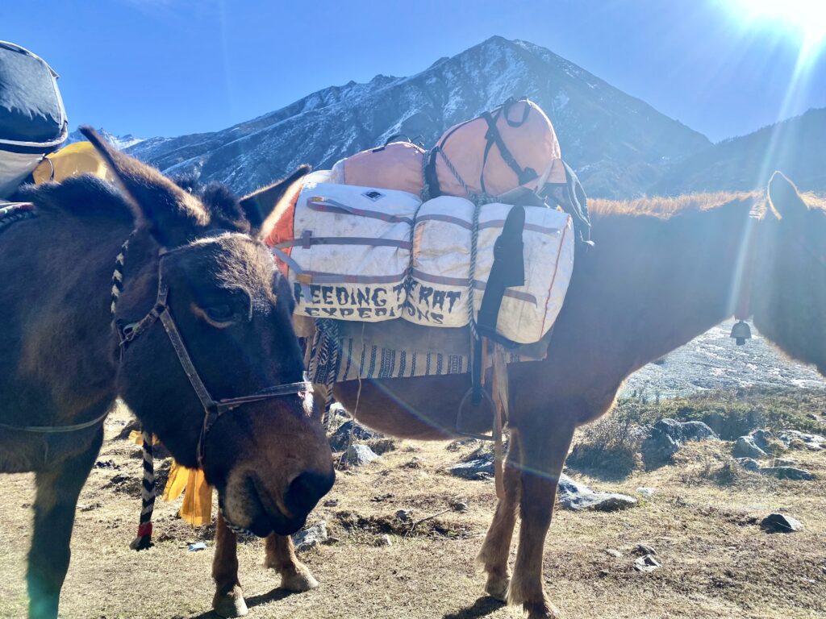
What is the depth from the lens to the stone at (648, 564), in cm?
410.9
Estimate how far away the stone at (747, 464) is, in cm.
693.8
